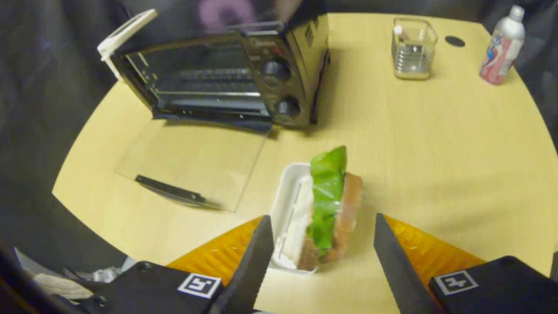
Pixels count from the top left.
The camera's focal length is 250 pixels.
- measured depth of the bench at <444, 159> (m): 0.310
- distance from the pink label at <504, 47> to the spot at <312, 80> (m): 0.386
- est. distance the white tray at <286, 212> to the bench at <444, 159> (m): 0.246
